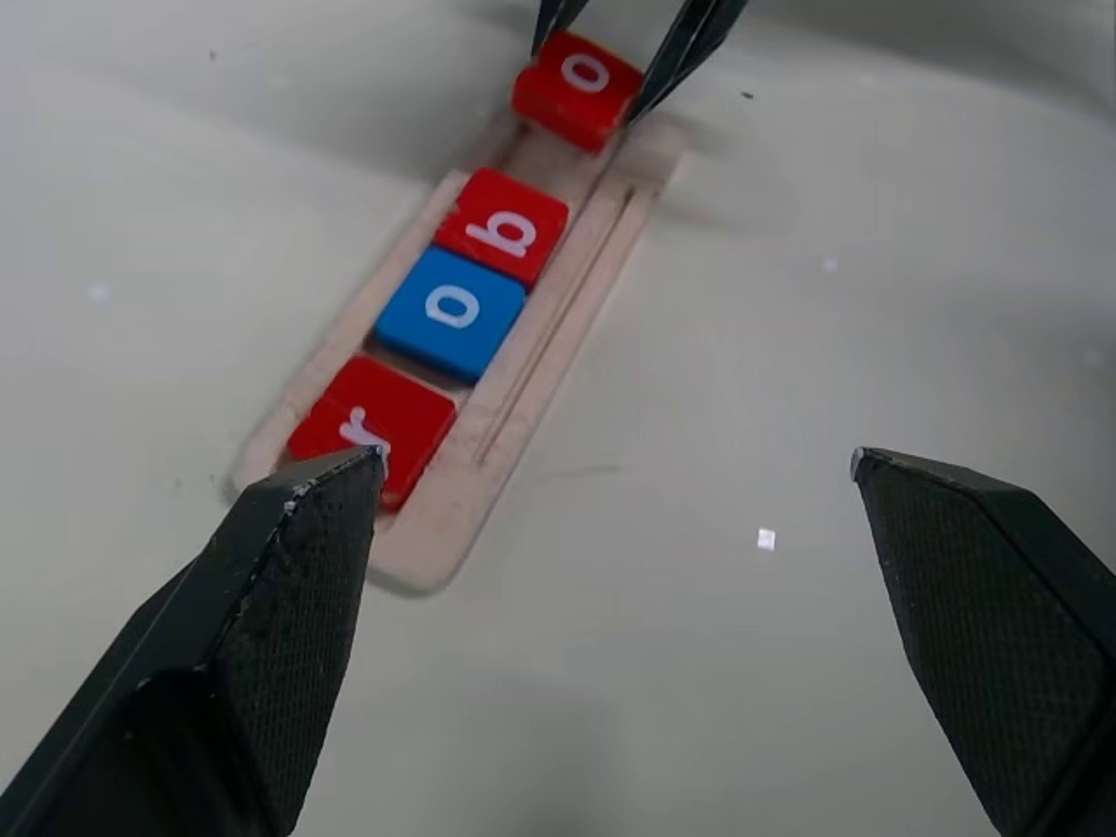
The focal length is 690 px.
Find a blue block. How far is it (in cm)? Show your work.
Pixel: (455, 309)
Edges: (399, 290), (502, 338)
Size in pixels = √((502 − 399)² + (338 − 290)²) = 114 px
Real size ≈ 3.1 cm
Depth = focal length × real size / size in pixels = 690 × 3.1 / 114 = 18.8 cm
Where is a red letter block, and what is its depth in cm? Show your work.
Pixel: (579, 88)
Edges: (531, 65), (623, 115)
Size in pixels = √((623 − 531)² + (115 − 65)²) = 105 px
Real size ≈ 3.1 cm
Depth = focal length × real size / size in pixels = 690 × 3.1 / 105 = 20.4 cm
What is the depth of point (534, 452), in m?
0.18
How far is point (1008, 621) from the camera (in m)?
0.07
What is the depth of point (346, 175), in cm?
20.3
